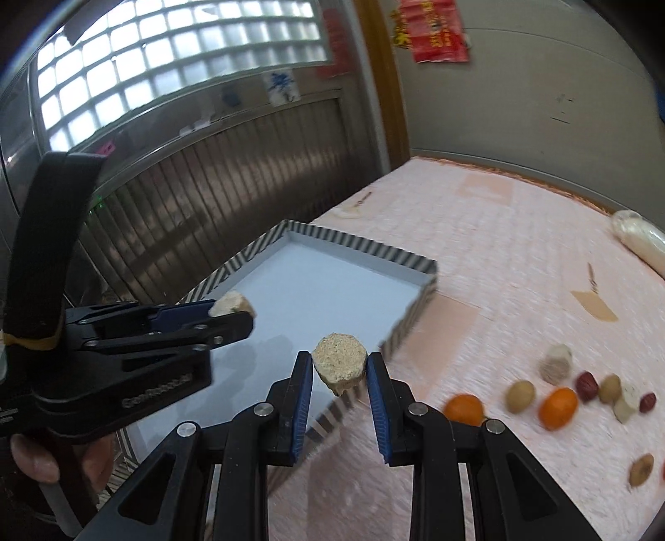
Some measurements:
If you stretched a string from the spot at pixel <539, 218> straight to the spot at pixel <270, 120>, how long would it be (centimetres)?
Going straight from the spot at pixel <539, 218> to the spot at pixel <270, 120> covers 51.8 centimeters.
If you stretched a string from the spot at pixel <311, 469> straight to the spot at pixel <296, 193>, how long would it be (centimetres)?
Going straight from the spot at pixel <311, 469> to the spot at pixel <296, 193> covers 52.5 centimeters.
If you stretched a string from the spot at pixel <132, 172> straight to the spot at pixel <152, 161>, how long would it be (centimetres)?
Going straight from the spot at pixel <132, 172> to the spot at pixel <152, 161> covers 3.8 centimeters.
From this vantage point, how far off is the spot at pixel <539, 218> (centimetres)?
The distance from the camera to the spot at pixel <539, 218> is 29.7 centimeters.
